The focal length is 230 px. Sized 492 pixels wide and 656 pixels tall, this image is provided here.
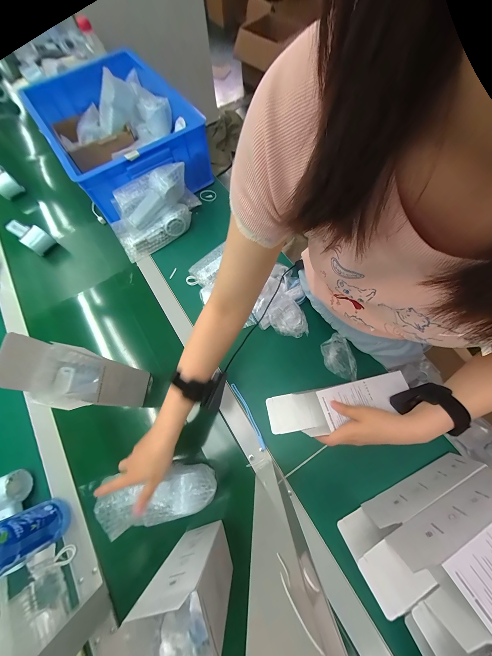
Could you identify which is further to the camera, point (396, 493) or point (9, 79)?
point (9, 79)

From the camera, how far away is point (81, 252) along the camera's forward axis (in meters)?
0.659

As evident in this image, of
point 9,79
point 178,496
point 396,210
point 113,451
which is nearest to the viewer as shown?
point 396,210

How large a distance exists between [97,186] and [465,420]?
2.611 ft

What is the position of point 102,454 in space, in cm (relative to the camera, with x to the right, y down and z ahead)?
(-35.5, 31.4, 56.2)

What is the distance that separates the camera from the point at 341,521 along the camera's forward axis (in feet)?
1.279

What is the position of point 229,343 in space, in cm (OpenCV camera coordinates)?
(-2.7, 2.5, 36.1)

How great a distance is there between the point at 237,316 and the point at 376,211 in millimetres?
226

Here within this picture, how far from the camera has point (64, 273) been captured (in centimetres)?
66.0

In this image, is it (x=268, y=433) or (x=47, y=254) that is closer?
(x=268, y=433)

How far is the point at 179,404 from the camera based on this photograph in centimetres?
33.0

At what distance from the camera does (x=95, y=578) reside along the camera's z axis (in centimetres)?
38.4

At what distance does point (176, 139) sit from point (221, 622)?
86.7 centimetres

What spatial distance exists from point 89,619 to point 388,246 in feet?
1.994

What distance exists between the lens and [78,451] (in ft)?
1.751

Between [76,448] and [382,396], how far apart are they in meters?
0.670

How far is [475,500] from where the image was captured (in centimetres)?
30.8

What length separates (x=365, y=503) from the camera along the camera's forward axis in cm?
40.0

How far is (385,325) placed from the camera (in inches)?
11.51

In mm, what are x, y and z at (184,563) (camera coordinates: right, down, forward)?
(-83, 319, 308)

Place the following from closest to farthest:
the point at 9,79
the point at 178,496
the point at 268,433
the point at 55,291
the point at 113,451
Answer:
the point at 178,496 → the point at 268,433 → the point at 113,451 → the point at 55,291 → the point at 9,79

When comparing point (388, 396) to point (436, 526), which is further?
point (388, 396)

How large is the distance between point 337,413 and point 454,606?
25.0 cm
